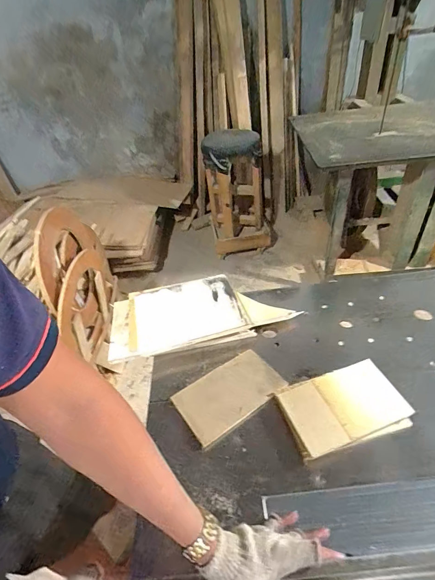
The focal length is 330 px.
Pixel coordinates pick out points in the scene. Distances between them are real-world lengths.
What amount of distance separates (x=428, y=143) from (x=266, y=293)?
95.9 cm

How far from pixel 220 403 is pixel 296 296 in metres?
0.343

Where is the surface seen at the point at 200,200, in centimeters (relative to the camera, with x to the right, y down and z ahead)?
(-11.8, -61.6, 227.0)

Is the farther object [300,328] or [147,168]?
[147,168]

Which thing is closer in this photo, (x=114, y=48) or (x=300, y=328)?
(x=300, y=328)

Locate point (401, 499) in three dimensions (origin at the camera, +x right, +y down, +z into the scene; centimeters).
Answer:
(26.5, 30.2, 47.5)

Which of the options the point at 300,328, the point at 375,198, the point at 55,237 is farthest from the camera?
the point at 375,198

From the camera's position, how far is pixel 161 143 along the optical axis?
2.421m

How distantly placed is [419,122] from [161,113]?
69.35 inches

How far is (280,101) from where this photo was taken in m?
2.330

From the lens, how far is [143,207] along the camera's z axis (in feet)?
7.036

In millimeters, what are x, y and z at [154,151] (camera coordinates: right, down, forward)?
(-455, -992, 2378)

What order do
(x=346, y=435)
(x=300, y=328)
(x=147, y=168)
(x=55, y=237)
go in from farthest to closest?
(x=147, y=168) > (x=55, y=237) > (x=300, y=328) > (x=346, y=435)

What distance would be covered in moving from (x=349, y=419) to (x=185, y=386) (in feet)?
0.990

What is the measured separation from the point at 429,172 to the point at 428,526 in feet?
4.342

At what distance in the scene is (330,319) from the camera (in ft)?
2.433

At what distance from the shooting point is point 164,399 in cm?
63.3

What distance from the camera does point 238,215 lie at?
200.9 centimetres

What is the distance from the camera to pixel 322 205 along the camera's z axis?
2.027 m

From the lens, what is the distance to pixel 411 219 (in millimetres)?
1516

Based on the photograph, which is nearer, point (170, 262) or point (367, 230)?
point (367, 230)

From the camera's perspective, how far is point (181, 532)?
0.380 m

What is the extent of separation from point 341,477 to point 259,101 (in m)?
2.611
